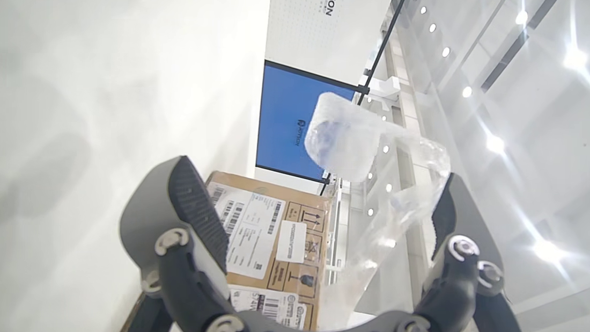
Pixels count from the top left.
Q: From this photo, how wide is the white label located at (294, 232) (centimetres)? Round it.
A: 3
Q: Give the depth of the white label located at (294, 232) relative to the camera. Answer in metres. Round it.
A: 0.29
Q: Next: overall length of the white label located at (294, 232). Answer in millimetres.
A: 45
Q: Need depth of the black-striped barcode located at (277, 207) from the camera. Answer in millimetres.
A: 310
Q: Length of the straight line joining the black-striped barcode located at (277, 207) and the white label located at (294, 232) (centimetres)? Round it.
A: 4
